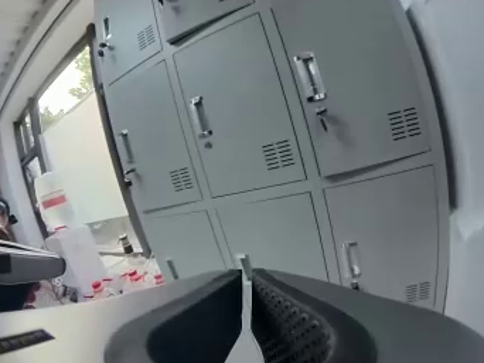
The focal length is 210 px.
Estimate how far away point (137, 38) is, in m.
0.56
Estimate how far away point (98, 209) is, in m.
1.89
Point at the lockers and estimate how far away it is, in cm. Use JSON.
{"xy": [258, 105], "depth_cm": 49.2}
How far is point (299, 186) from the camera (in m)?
0.49
